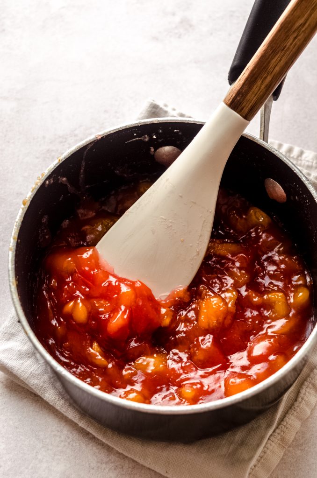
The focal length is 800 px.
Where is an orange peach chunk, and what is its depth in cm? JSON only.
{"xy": [212, 312], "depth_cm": 45.2}
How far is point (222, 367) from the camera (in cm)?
44.4
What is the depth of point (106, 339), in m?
0.444
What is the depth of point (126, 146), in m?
0.495
